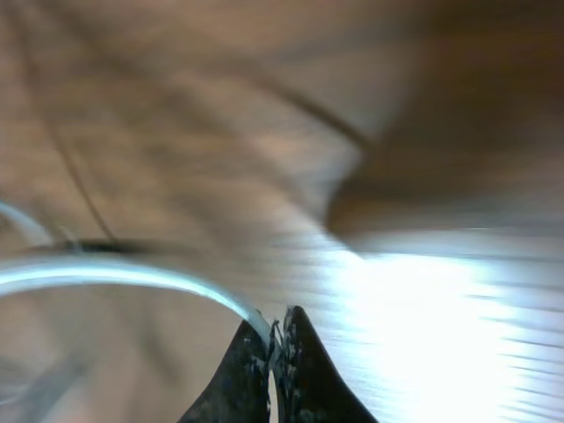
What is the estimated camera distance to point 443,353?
111mm

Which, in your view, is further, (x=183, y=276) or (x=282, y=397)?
(x=183, y=276)

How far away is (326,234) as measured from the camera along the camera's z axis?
0.373 feet

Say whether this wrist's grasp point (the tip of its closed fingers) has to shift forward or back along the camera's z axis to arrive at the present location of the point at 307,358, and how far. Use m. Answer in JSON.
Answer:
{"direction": "back", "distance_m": 0.025}

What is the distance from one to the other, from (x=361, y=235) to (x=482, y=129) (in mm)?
40

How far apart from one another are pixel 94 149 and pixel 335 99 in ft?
0.323

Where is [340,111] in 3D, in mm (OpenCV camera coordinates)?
(15, -26, 98)

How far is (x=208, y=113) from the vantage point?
0.116 metres

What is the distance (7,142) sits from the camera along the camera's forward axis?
0.170 metres

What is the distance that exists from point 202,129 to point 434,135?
67mm

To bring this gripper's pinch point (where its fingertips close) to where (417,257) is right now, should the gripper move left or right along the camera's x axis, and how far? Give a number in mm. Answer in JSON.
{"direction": "right", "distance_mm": 40}

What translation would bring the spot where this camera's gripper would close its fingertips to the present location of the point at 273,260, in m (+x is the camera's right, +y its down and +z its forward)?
(0.001, -0.018, 0.032)

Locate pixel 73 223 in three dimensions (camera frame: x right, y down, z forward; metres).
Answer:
(-0.096, 0.006, 0.170)

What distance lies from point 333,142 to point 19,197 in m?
0.165

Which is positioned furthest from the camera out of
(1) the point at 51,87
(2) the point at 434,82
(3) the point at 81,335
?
(3) the point at 81,335

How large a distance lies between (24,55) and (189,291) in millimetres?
113

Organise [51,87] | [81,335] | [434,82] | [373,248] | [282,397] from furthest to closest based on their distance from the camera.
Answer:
[81,335] > [51,87] > [373,248] > [434,82] > [282,397]

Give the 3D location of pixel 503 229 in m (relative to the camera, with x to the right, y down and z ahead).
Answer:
(0.052, 0.004, 0.092)

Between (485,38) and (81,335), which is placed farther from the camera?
(81,335)

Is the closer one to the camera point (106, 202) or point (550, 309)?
point (550, 309)

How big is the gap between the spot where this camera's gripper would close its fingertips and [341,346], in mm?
42

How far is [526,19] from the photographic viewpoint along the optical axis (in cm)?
7.5

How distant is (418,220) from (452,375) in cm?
5.0

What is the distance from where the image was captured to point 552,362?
9.9cm

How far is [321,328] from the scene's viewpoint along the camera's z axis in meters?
0.128

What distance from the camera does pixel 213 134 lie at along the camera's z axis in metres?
0.118

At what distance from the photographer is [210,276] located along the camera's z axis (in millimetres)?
142
